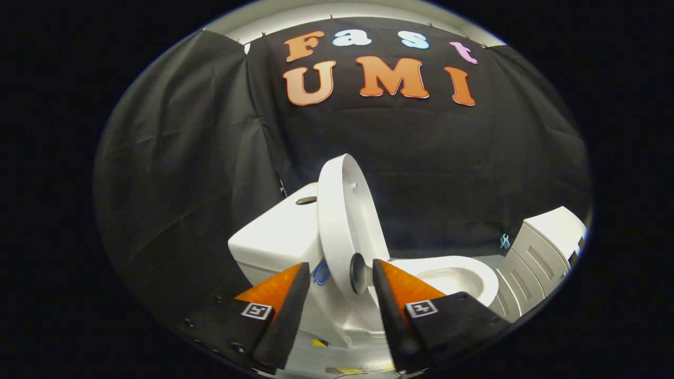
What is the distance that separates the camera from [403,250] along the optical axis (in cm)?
119.1

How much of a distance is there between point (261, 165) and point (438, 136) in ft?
3.805

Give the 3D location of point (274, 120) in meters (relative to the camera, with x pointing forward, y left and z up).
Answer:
(1.066, 0.487, 0.632)

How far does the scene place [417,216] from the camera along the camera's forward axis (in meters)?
1.050

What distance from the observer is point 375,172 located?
1010 mm

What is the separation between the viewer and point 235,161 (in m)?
0.933

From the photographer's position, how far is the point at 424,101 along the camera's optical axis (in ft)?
2.546

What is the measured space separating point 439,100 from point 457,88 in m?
0.206

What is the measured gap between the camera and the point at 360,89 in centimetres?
83.2

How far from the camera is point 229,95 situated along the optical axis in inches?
31.40

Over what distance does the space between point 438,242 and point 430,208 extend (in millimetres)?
344

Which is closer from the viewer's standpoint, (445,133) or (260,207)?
(445,133)

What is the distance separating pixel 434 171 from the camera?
917 millimetres

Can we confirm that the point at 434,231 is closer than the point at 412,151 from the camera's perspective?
No

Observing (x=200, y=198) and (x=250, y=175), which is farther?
(x=250, y=175)

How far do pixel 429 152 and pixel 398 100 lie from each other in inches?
15.37

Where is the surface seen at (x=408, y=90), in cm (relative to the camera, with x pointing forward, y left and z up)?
(76.8, -39.0, 71.2)
